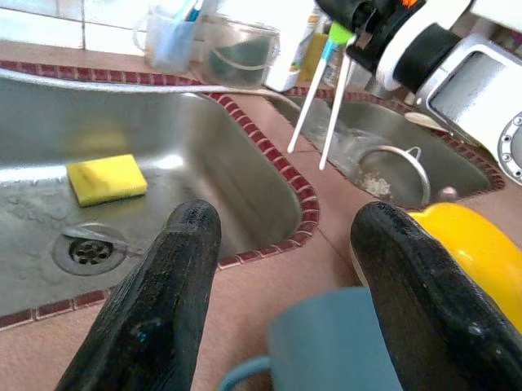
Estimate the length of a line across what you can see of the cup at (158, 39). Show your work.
Real size: about 9.1 cm
Opposite edges: (133, 34), (192, 47)
Size in the image = sqrt((192 - 133)^2 + (47 - 34)^2) = 60 px
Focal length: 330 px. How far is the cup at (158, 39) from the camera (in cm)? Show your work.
Distance from the camera = focal length * real size / size in the image = 330 * 9.1 / 60 = 50.0 cm
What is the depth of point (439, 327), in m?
0.060
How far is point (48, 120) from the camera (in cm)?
41.4
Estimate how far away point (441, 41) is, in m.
0.227
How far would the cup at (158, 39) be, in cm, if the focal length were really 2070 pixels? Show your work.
Distance from the camera = focal length * real size / size in the image = 2070 * 9.1 / 60 = 313.9 cm
